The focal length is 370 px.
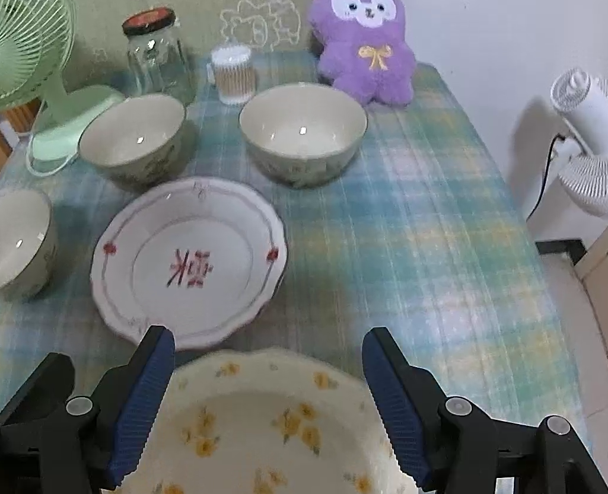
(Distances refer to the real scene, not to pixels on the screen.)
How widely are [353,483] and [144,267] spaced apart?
0.833 ft

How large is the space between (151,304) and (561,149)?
27.35 inches

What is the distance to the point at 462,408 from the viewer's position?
75 mm

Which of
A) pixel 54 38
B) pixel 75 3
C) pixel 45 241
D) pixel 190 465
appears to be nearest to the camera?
pixel 190 465

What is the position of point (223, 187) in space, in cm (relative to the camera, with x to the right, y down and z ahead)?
(-7.7, -5.7, 34.0)

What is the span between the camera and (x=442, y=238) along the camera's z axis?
34.6 cm

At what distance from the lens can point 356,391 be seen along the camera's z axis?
22.3cm

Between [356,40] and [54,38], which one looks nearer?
[54,38]

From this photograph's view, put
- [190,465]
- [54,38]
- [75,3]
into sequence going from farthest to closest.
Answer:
[75,3], [54,38], [190,465]

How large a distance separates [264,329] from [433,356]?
142 mm

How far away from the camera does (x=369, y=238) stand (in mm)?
345

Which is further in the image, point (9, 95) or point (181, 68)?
point (181, 68)

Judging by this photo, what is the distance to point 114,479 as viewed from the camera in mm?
55

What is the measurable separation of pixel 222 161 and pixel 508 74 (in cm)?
58.2

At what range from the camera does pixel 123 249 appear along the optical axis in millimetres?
311

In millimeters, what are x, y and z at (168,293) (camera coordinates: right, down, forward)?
(-118, 41, 302)

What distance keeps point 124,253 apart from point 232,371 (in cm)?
16.3

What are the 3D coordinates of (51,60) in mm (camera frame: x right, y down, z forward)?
(-284, -215, 304)

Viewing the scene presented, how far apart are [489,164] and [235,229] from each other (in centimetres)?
32.0

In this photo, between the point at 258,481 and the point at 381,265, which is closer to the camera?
the point at 258,481

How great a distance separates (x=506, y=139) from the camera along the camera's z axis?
72.4 cm

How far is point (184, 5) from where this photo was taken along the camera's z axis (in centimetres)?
44.9

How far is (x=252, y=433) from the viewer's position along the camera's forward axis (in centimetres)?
22.5
